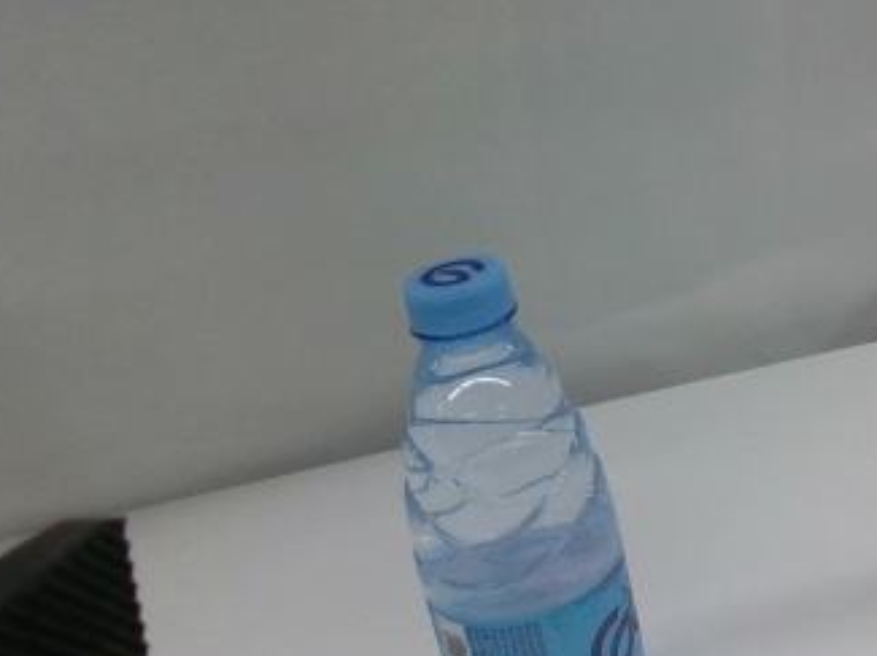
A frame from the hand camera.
Lateral offset direction of the bottle at x=508, y=500 relative to the TCP: left or right?
left
How far ahead of the fingertips is the bottle at x=508, y=500, measured along the gripper's pointing direction? I need it in millimetres. Just the number.
225
